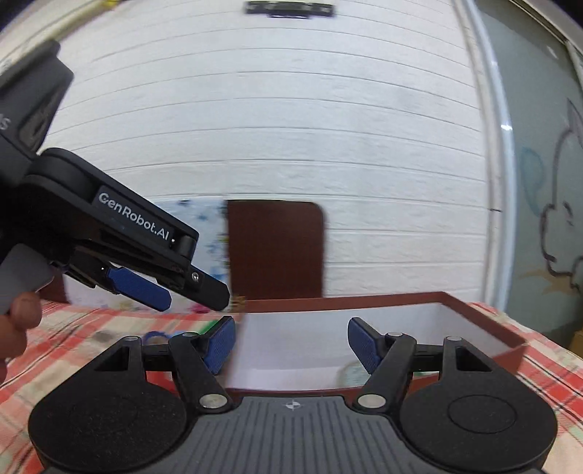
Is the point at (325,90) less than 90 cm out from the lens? Yes
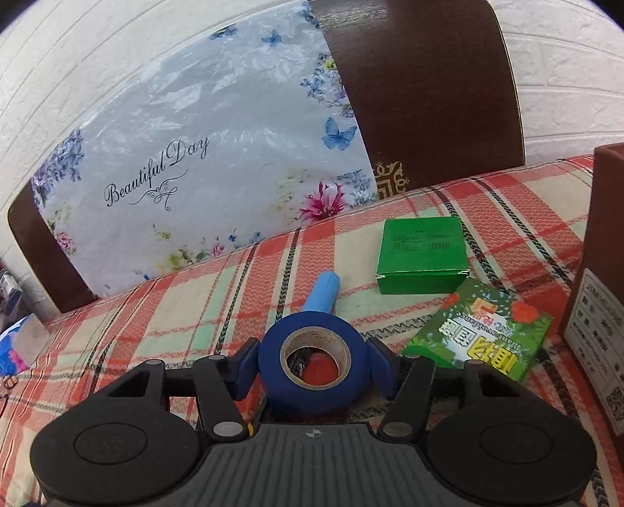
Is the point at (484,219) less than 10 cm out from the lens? No
